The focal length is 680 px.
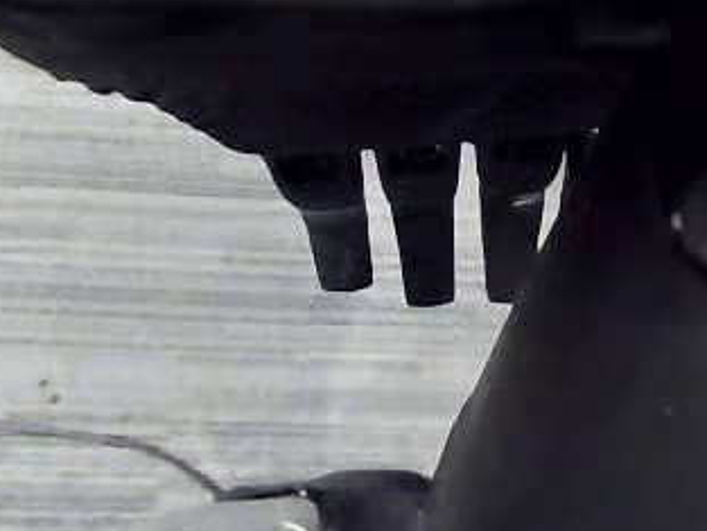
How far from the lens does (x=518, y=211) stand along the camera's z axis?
13.8cm

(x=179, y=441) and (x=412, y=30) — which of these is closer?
(x=412, y=30)

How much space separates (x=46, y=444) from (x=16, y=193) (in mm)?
229

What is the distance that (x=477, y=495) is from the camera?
0.062 m

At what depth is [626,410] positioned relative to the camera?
1.86 inches

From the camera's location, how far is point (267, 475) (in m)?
0.585

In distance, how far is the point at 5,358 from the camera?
2.113 feet

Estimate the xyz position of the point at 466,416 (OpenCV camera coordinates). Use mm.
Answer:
(12, 16, 69)

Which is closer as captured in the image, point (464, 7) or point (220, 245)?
point (464, 7)

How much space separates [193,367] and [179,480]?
9.4cm

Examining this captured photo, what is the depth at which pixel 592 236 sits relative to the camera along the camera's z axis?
0.049 m

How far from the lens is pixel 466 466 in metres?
0.065

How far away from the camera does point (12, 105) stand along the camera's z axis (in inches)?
28.50

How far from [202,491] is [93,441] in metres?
0.100

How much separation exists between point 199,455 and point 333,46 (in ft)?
1.912

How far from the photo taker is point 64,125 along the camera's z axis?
712 mm

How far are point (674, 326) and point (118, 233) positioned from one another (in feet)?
2.188

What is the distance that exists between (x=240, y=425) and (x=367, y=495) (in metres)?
0.143

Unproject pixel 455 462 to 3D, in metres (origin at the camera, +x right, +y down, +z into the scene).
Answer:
(0.010, 0.020, 0.069)

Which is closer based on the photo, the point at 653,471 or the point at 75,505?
the point at 653,471

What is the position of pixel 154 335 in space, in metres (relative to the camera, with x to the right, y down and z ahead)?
(-0.167, 0.063, 0.636)
